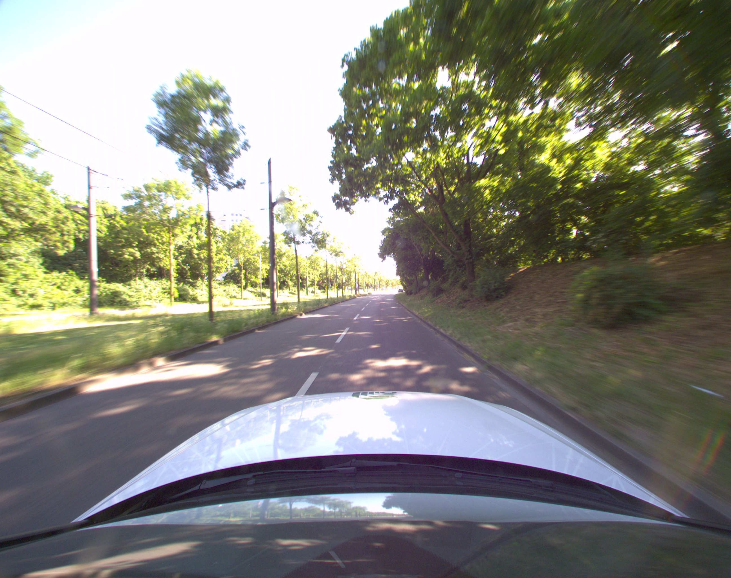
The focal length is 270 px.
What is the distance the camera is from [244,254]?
3108cm

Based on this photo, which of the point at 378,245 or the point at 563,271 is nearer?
the point at 563,271

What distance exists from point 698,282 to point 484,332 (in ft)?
12.5

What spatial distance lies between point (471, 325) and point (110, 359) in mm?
8571

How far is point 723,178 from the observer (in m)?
5.11

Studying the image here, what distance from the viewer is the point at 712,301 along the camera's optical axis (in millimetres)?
4120

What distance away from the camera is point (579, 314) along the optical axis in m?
5.54

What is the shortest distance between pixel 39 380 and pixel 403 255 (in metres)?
22.2

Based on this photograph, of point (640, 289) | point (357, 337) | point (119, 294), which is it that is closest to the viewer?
point (640, 289)

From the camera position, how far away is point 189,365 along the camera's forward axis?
5.64 meters

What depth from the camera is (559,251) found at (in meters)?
11.2

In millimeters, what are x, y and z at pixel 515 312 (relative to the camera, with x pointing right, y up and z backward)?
(4414, -744, -8345)

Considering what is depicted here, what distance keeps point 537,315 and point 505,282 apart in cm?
545

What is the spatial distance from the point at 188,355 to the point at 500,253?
15.1m

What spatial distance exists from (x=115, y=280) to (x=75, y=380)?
1299 inches

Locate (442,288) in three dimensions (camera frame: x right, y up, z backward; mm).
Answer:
(5156, -95, -19670)

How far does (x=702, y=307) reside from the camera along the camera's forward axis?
4.07m

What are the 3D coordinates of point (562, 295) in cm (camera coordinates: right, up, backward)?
(534, -22, -762)

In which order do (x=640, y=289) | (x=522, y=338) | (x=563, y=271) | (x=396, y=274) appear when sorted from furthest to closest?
(x=396, y=274) → (x=563, y=271) → (x=522, y=338) → (x=640, y=289)

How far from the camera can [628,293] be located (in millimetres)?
4650

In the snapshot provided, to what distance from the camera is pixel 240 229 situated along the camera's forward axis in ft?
94.3

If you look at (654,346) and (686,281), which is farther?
(686,281)

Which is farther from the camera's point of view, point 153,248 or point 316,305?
point 153,248
